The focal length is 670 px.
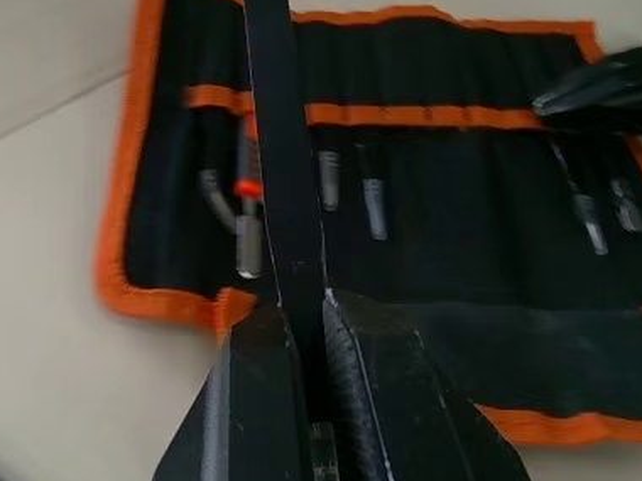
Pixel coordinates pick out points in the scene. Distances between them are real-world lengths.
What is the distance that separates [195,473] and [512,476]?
30 mm

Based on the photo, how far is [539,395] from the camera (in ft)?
0.631

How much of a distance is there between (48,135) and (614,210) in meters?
0.212

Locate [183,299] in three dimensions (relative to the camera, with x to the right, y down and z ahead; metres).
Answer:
(-0.042, 0.018, 0.196)

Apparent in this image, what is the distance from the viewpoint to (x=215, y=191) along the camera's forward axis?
22.8 cm

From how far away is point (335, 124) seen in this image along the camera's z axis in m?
0.262

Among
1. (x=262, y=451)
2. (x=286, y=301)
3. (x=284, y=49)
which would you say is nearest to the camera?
(x=262, y=451)

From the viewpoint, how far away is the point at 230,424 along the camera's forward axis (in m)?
0.066

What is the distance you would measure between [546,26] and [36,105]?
232 mm

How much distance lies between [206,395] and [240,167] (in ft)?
0.556

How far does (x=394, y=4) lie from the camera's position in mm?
322

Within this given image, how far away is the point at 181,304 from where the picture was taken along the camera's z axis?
0.195 metres

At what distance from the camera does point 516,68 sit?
30.1 centimetres

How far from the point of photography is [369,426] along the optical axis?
67mm

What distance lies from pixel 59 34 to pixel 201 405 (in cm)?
25.0

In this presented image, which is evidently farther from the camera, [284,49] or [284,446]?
[284,49]

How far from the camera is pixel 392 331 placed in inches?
3.13

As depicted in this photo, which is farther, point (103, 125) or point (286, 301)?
point (103, 125)

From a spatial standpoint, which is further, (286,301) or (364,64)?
(364,64)

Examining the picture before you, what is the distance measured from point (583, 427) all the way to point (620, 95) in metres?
0.134

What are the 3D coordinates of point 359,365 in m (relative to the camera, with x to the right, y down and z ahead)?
(0.004, 0.014, 0.074)

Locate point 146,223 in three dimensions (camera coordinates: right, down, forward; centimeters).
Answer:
(-5.8, -0.6, 21.4)

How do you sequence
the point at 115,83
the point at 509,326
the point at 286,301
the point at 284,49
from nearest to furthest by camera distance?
the point at 286,301 < the point at 284,49 < the point at 509,326 < the point at 115,83
